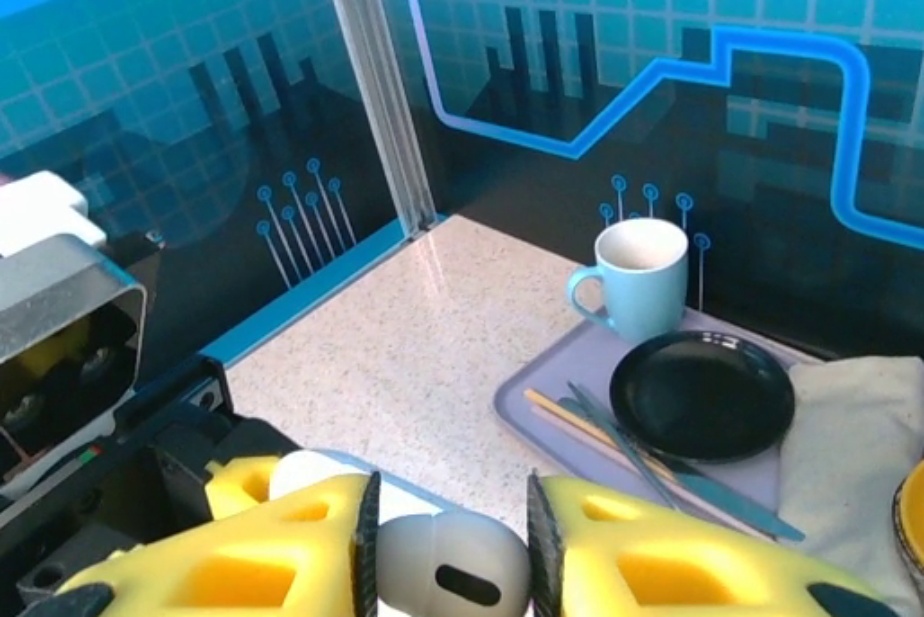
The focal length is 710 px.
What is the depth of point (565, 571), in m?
0.066
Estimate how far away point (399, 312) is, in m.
0.816
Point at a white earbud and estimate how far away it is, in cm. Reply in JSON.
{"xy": [452, 565], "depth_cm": 8.9}
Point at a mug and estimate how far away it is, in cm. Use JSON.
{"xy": [640, 250], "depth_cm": 67.7}
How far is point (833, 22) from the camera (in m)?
0.485
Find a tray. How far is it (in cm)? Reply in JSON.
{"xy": [588, 353], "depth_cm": 68.9}
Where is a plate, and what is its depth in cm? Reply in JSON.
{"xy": [700, 394], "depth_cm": 61.0}
